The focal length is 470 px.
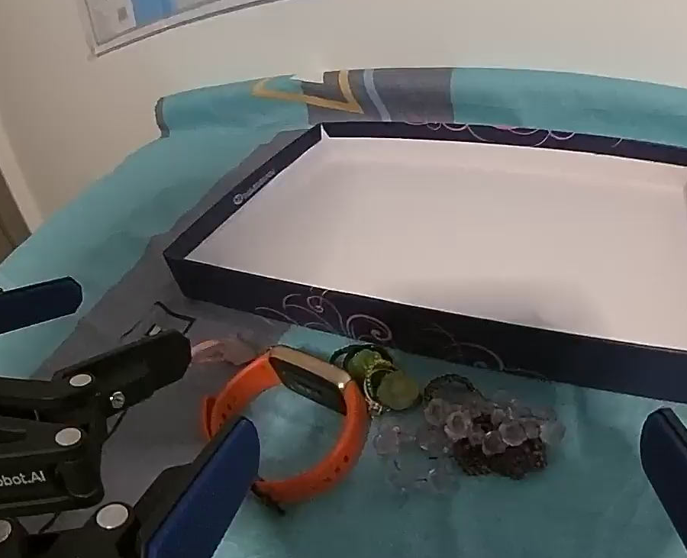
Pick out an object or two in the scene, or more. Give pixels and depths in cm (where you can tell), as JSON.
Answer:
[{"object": "shallow dark blue box", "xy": [444, 343], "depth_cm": 19.1}, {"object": "orange watch band", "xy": [338, 455]}]

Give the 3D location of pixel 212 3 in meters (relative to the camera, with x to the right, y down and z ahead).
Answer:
(-0.177, -0.329, 0.487)

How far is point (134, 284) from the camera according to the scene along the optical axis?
0.313 metres

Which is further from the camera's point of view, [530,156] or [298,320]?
[530,156]

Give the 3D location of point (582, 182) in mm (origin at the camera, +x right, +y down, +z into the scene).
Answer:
(157, -67, 279)

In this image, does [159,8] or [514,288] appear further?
[159,8]

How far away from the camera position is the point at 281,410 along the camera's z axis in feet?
0.662

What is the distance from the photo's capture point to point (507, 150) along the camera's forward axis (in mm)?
307

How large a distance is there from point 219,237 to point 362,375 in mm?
156

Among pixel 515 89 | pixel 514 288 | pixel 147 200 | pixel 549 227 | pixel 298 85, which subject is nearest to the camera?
pixel 514 288

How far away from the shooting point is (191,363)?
9.39 inches

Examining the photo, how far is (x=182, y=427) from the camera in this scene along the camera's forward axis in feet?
0.679

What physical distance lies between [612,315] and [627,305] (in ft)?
0.036

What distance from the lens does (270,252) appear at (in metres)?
0.296

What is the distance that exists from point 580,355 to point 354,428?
8.9cm

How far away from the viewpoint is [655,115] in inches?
11.90

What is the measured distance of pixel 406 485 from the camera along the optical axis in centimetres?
16.0
